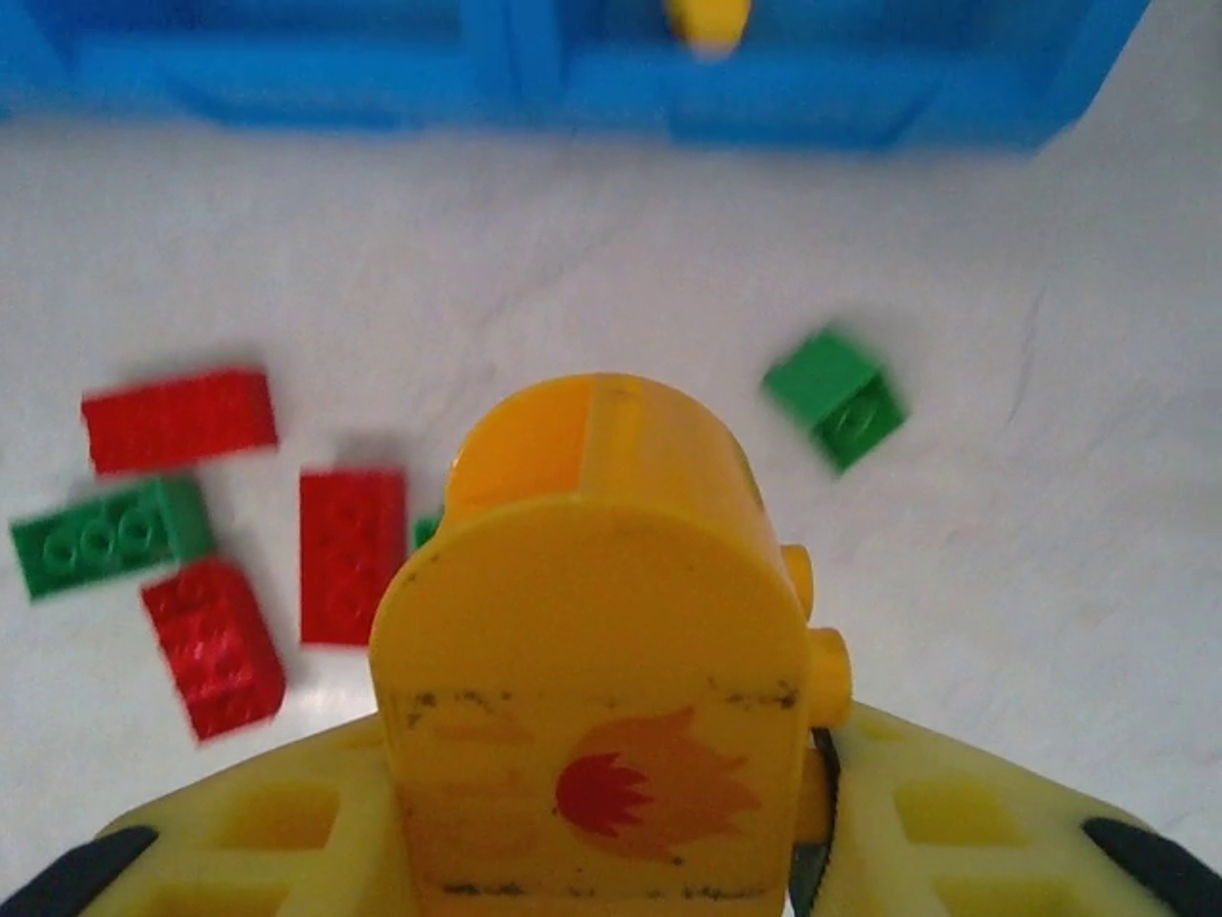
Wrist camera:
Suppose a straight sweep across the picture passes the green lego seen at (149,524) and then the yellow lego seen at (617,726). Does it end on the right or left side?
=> Right
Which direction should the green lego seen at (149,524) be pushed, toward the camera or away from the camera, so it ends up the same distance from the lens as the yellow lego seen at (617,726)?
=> Toward the camera
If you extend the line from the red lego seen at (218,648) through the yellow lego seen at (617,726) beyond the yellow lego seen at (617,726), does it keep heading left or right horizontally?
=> Right
